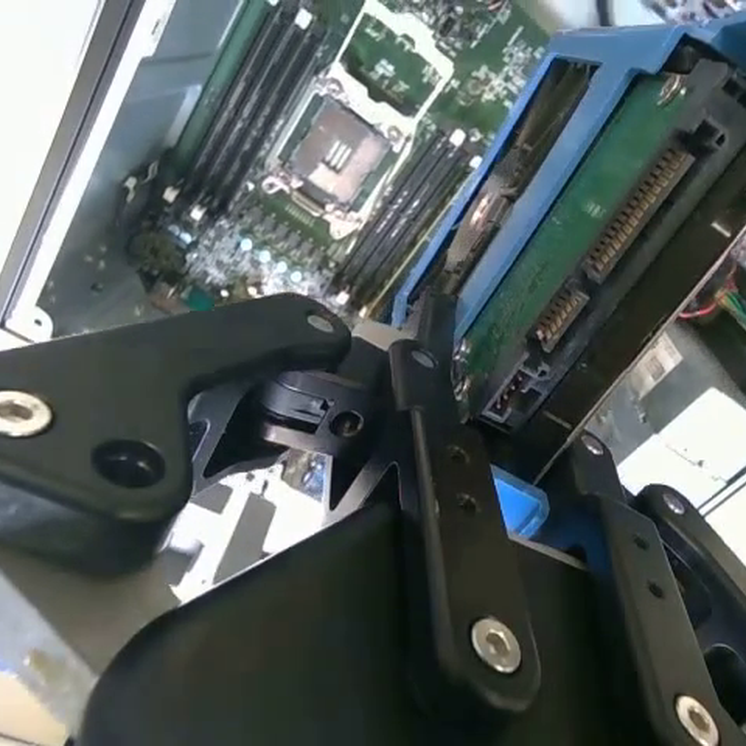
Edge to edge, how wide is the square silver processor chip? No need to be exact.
Maybe 2 in.

